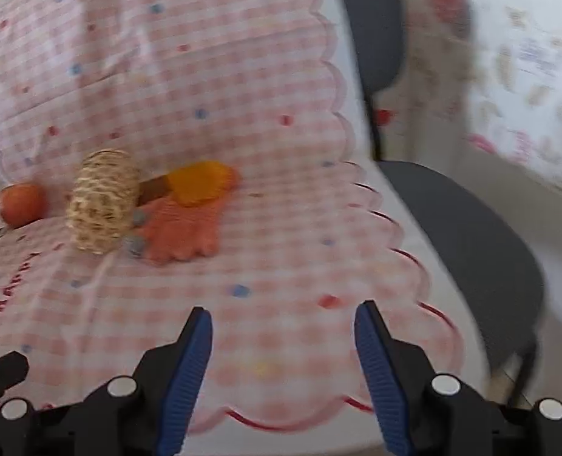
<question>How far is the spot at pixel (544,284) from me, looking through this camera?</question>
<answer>About 26.4 cm.</answer>
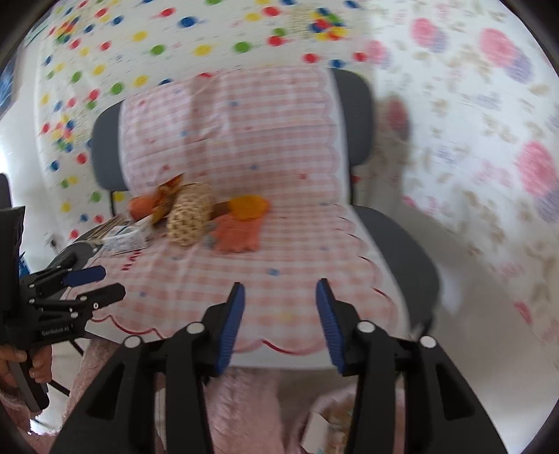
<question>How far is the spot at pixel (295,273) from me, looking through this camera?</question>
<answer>About 30.7 cm.</answer>
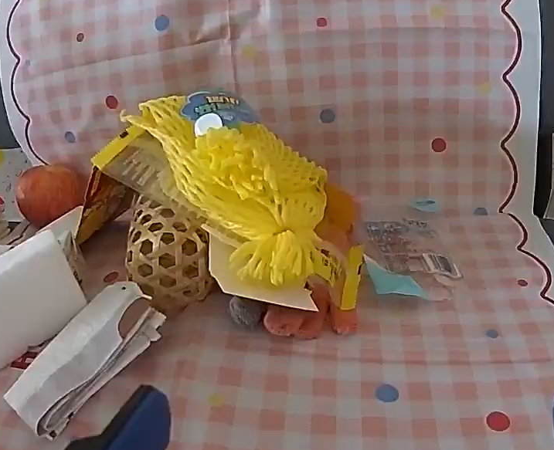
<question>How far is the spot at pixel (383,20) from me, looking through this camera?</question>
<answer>About 41.5 cm.</answer>
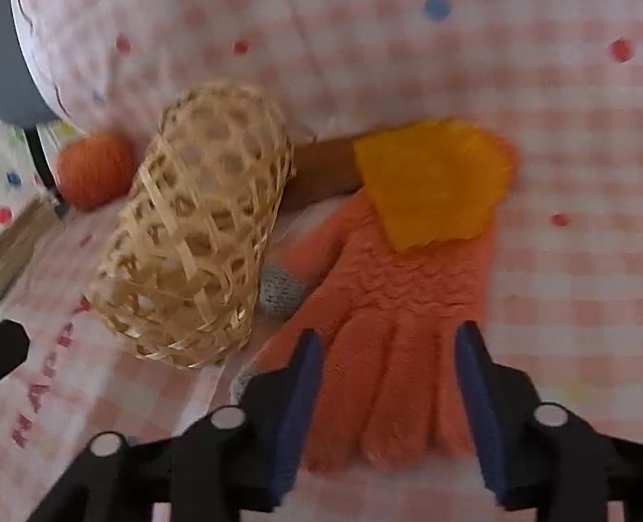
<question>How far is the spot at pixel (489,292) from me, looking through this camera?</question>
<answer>About 17.4 cm.</answer>
